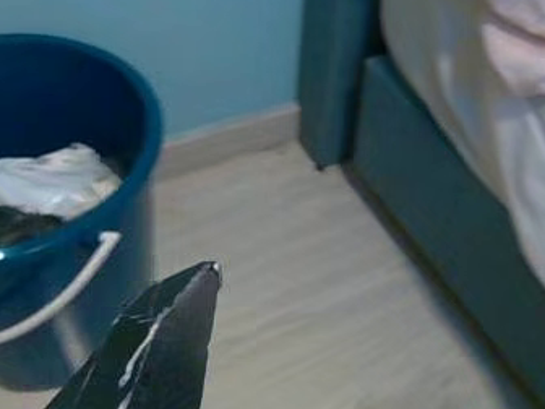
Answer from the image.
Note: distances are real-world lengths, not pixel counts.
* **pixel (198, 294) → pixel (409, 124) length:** 0.696 m
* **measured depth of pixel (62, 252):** 0.575 m
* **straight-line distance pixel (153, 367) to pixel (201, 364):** 0.022 m
